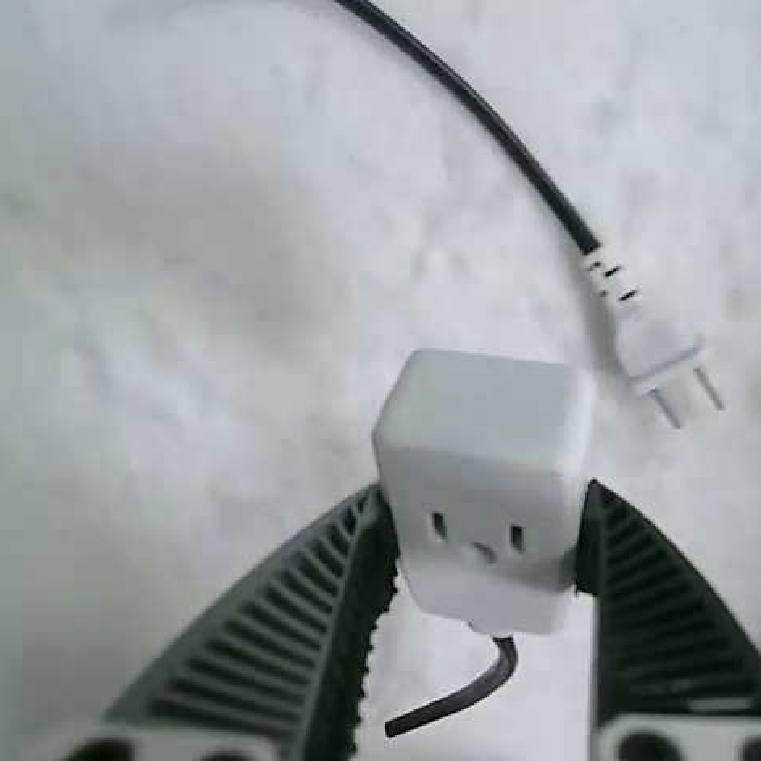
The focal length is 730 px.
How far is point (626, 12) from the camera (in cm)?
16.6
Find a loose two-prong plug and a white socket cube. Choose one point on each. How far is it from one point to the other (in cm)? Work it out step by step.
Loose two-prong plug: at (663, 366), depth ≈ 19.6 cm
White socket cube: at (486, 424), depth ≈ 10.3 cm
Gap across the image ≈ 5.1 cm
Depth gap = 19.6 − 10.3 = 9.3 cm
Distance = √(gap across the image² + depth gap²) = √(5.1² + 9.3²) = 10.6 cm
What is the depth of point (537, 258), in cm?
18.7
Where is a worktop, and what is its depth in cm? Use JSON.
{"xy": [157, 310], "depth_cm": 19.4}
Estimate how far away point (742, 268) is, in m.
0.188
